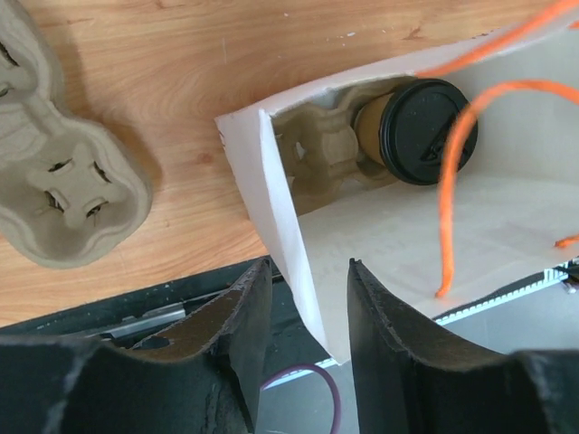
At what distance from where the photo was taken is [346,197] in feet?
1.305

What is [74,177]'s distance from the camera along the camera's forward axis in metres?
0.341

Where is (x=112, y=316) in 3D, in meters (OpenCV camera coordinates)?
(-0.182, 0.102, 0.412)

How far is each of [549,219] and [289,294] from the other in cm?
28.7

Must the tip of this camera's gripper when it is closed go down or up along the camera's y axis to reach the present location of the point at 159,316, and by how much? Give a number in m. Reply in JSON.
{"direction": "down", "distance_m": 0.087}

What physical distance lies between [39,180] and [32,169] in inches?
0.48

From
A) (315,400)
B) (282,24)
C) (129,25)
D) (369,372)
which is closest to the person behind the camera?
(369,372)

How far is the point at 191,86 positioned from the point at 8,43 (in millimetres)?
141

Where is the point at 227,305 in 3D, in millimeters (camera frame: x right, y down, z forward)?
(-15, 22, 98)

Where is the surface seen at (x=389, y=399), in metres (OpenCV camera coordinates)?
(0.018, 0.034, 0.070)

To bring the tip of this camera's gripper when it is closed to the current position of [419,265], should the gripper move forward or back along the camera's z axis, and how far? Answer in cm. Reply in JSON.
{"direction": "forward", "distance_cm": 6.9}

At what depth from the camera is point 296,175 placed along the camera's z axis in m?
0.412

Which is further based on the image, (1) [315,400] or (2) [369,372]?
(1) [315,400]

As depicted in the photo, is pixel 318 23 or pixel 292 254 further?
pixel 318 23

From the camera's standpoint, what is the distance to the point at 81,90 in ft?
1.168

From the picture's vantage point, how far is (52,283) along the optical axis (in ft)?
1.262

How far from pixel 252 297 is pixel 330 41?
36.4 centimetres

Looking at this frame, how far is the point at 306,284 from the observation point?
0.511 ft

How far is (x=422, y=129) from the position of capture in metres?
0.321

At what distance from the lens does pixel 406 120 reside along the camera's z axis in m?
0.315

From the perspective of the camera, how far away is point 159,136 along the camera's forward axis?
380 mm

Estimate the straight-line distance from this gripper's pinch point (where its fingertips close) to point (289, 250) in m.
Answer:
0.010

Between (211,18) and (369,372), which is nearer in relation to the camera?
(369,372)

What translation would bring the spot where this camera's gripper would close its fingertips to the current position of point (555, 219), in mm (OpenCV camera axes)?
(152, -18, 75)

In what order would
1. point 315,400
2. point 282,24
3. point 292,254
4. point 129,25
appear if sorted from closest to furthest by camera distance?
point 292,254, point 129,25, point 282,24, point 315,400

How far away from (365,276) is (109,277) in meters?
0.346

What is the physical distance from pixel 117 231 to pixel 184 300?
13.8cm
